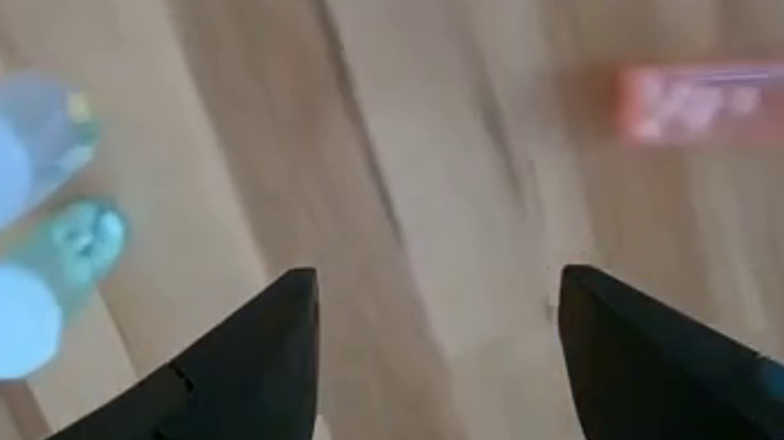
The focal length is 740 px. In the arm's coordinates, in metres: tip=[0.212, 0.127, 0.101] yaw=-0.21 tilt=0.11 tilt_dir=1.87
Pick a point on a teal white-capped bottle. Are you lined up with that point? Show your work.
Teal white-capped bottle: at (10, 306)
Going straight down, the gripper lands at: (437, 134)
Error right in the image ≈ -0.097 m
Error up in the image ≈ -0.028 m
Image right, in the arm's axes = (cos(yaw), sin(yaw)) = (cos(-0.21), sin(-0.21)) = (0.978, -0.208)
Image up, in the arm's axes = (-sin(yaw), cos(yaw)) = (0.208, 0.978)
Move = error right × image right + error up × image up = -0.097 × (0.978, -0.208) + (-0.028) × (0.208, 0.978) = (-0.101, -0.007) m
Goal = tip + move = (0.212, 0.127) + (-0.101, -0.007) = (0.111, 0.120) m
Length of the move = √((-0.101)² + (-0.007)²) = 0.101 m
Lined up (within 0.02 m)? 0.101 ≥ 0.02, so no
